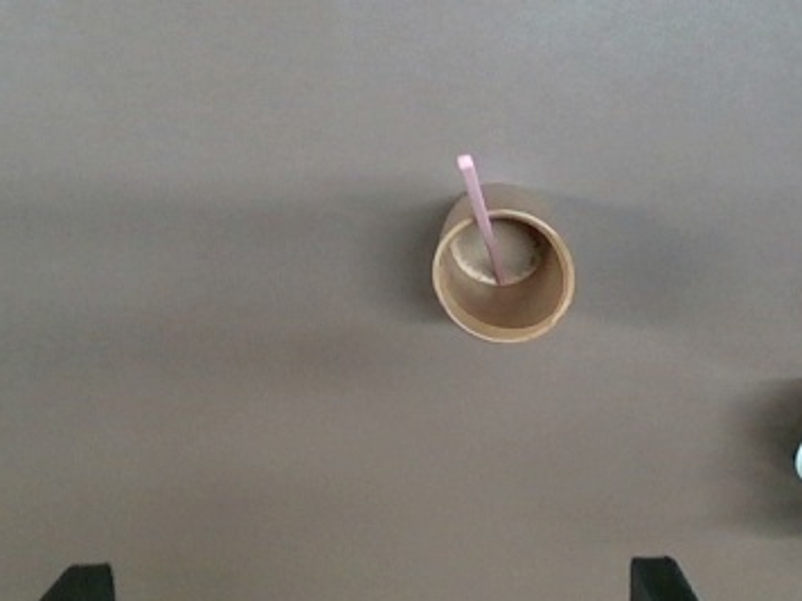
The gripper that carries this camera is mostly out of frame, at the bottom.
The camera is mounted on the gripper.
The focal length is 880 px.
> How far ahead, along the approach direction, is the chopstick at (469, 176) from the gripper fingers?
35.9 centimeters
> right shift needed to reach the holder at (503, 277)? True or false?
true
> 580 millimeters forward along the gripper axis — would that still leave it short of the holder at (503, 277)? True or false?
false
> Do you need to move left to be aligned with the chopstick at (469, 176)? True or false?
false
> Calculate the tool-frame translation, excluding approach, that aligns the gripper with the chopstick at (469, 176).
3.4 centimeters right; 6.5 centimeters up
